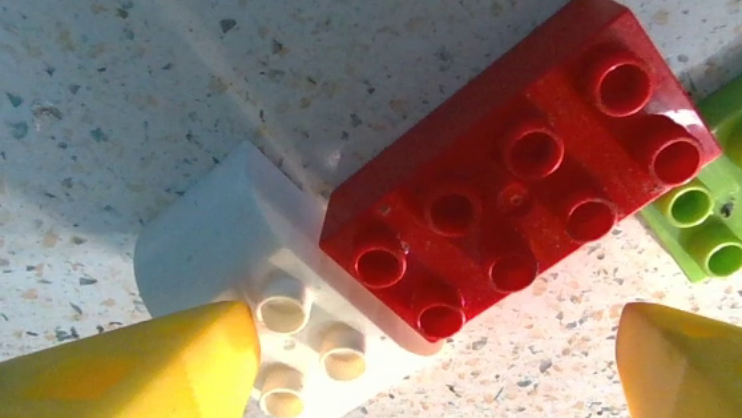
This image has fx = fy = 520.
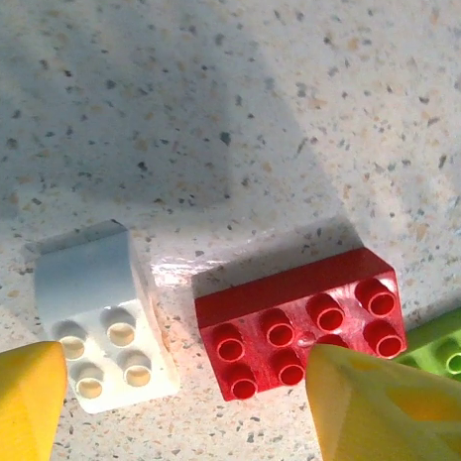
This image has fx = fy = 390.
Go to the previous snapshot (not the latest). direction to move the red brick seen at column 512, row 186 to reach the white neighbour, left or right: left
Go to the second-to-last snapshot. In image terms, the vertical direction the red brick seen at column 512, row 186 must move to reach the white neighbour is down.
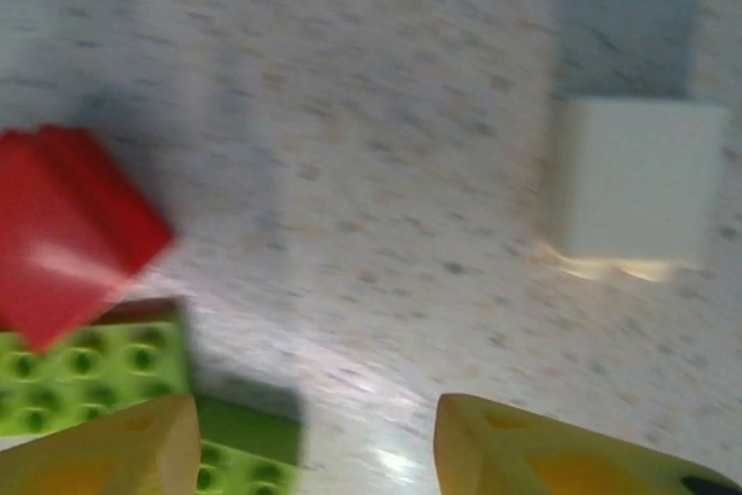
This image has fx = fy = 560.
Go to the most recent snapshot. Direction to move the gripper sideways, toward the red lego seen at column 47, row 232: left.
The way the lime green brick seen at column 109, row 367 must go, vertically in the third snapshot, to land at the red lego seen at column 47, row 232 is up.
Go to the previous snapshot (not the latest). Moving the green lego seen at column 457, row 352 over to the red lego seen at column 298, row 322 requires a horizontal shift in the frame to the left.
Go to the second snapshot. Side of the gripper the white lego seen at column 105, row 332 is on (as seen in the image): left
